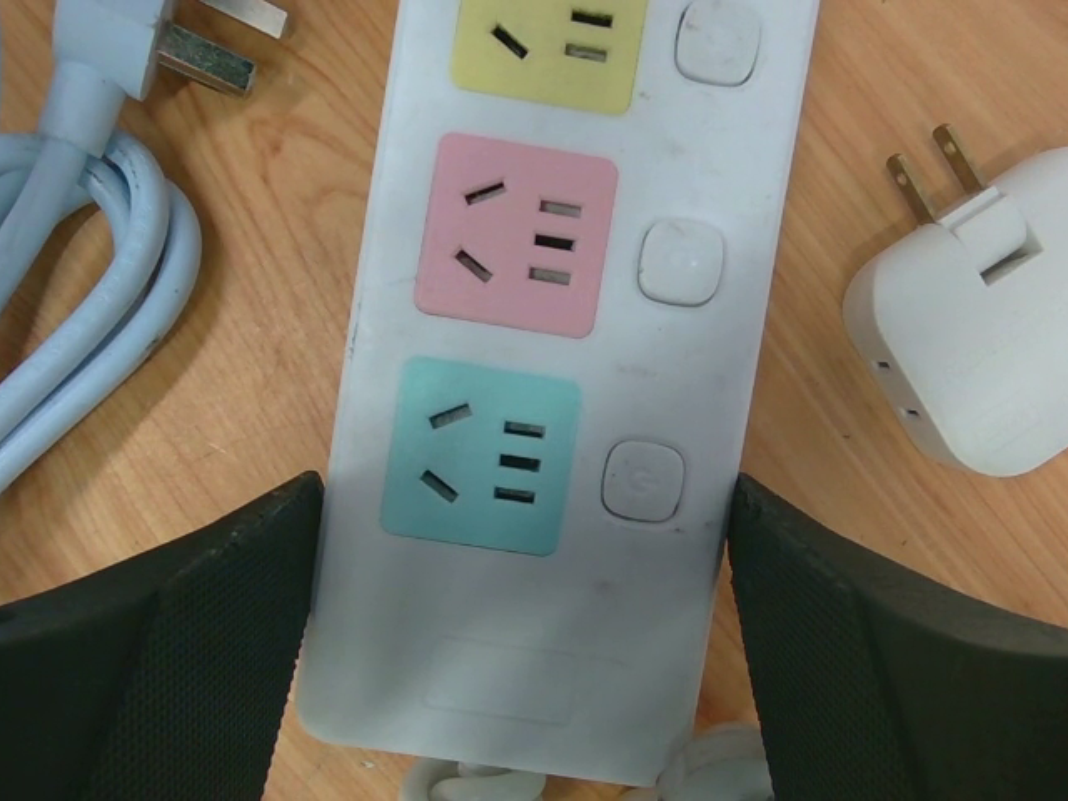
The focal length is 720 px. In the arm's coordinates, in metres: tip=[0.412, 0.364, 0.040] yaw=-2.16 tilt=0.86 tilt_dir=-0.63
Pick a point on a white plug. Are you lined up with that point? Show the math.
White plug: pixel (1028, 312)
Going straight down, the gripper lands at: (523, 490)
Gap right in the picture ~ 0.108 m
Gap up in the picture ~ 0.037 m
Picture right, in the arm's axes = (cos(yaw), sin(yaw)) = (cos(-2.16), sin(-2.16)) = (-0.556, -0.831)
Picture up, in the arm's axes = (-sin(yaw), cos(yaw)) = (0.831, -0.556)
Move = gap right * picture right + gap up * picture up = 0.108 * (-0.556, -0.831) + 0.037 * (0.831, -0.556) = (-0.029, -0.110) m
Target = tip + move = (0.412, 0.364) + (-0.029, -0.110) = (0.383, 0.254) m
Distance to move = sqrt((-0.029)**2 + (-0.110)**2) = 0.114 m
Lined up (within 0.02 m)? 0.114 >= 0.02, so no
